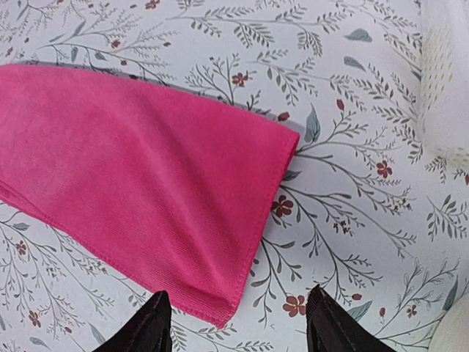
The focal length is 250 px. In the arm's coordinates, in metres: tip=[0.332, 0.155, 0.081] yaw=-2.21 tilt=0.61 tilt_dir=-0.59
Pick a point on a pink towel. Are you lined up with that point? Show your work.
Pink towel: at (158, 176)
Where the gripper would land if lowered vertically: (242, 268)
Error right in the image ≈ -0.060 m
Error up in the image ≈ 0.066 m
Image right, in the arm's axes = (cos(yaw), sin(yaw)) = (cos(-2.21), sin(-2.21)) = (-0.597, -0.803)
Image up, in the arm's axes = (-sin(yaw), cos(yaw)) = (0.803, -0.597)
Move = error right × image right + error up × image up = -0.060 × (-0.597, -0.803) + 0.066 × (0.803, -0.597) = (0.089, 0.009) m
New position = tip + move = (0.332, 0.155) + (0.089, 0.009) = (0.421, 0.164) m
Length of the move = √(0.089² + 0.009²) = 0.089 m
Lined up (within 0.02 m)? 0.089 ≥ 0.02, so no
